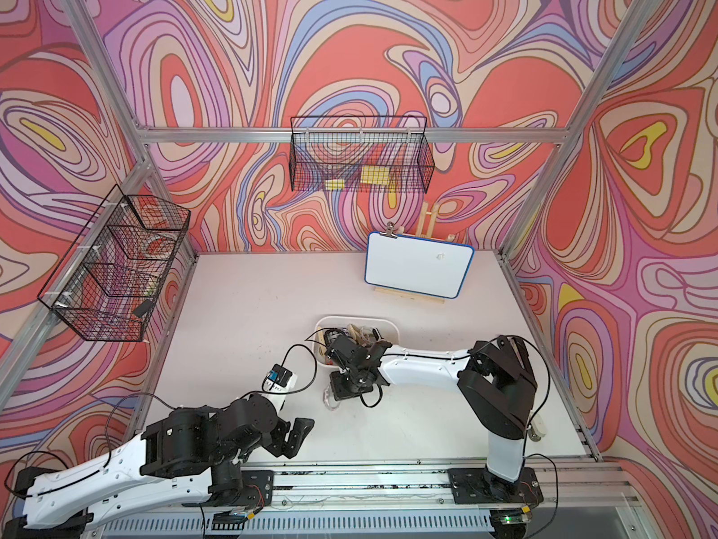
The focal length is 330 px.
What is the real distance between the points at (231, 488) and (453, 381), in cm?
47.6
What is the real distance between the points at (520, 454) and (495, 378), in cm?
16.5
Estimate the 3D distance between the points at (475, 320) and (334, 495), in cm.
65.7
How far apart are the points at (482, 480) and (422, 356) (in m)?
0.40
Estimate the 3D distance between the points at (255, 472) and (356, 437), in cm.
25.1
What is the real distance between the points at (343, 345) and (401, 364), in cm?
15.7
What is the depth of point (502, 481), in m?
0.64
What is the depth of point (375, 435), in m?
0.83
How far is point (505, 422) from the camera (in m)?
0.47
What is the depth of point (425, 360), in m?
0.57
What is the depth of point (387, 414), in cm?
85.2
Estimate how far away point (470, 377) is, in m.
0.49
